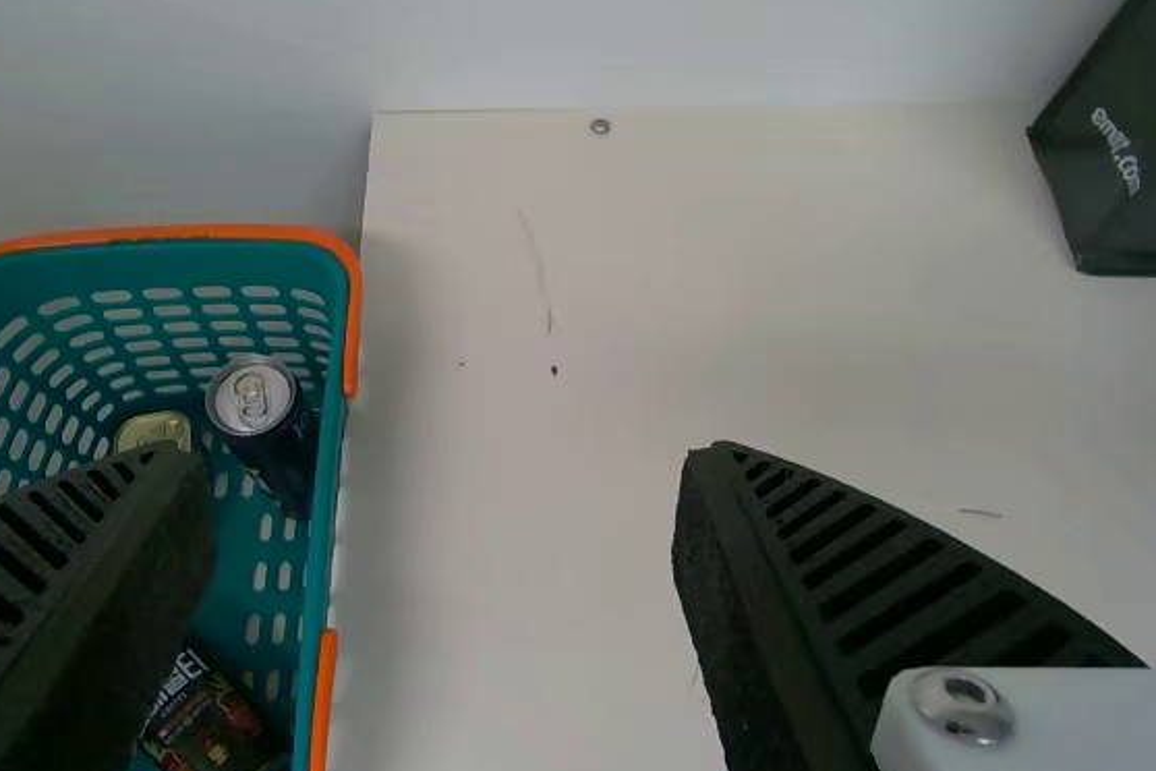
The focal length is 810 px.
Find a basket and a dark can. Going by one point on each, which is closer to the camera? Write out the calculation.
Basket: at (25, 347), depth ~ 54.1 cm
Dark can: at (259, 413), depth ~ 48.2 cm
Comparison: 48.2 < 54.1
Closer to the camera: dark can
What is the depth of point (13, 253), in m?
0.501
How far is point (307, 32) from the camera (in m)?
0.553
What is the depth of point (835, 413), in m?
0.485
